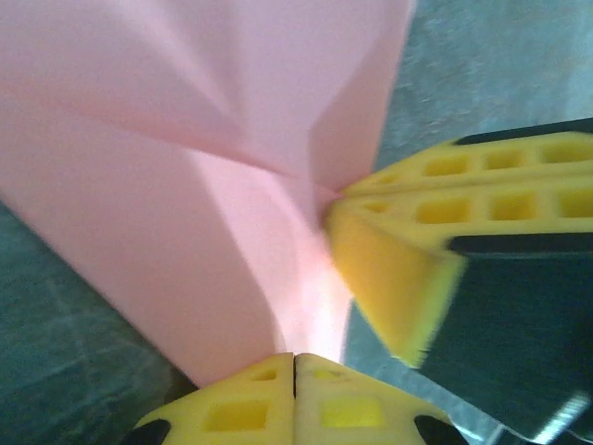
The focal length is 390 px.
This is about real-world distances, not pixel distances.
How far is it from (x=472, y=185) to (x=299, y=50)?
0.048 meters

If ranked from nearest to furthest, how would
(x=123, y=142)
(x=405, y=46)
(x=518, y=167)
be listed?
(x=123, y=142) → (x=518, y=167) → (x=405, y=46)

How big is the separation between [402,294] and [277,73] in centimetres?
5.3

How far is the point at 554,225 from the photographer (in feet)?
0.213

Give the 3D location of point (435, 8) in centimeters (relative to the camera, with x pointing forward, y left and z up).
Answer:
(12.7, -4.5, 7.0)

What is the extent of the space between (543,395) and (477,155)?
54mm

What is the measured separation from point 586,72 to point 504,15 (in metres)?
0.215

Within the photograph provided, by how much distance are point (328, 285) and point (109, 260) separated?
0.058 m

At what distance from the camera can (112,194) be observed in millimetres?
61

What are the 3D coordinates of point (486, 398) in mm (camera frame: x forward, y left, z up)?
(82, -41, -38)

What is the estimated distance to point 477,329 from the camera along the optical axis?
0.072 m

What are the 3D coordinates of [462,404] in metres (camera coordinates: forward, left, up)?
(0.214, -0.093, -0.102)

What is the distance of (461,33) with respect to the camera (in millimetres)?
143

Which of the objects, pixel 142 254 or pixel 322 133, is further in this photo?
pixel 322 133

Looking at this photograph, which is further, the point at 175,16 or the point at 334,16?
the point at 334,16

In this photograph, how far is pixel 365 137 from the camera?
0.358ft

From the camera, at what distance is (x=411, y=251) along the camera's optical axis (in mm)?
72

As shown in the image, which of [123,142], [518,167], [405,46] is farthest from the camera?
[405,46]

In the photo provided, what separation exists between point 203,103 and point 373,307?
5.7cm

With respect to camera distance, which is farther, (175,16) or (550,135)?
(550,135)

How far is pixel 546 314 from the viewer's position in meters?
0.064

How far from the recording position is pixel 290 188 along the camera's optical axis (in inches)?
3.51

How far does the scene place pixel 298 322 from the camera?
98 millimetres
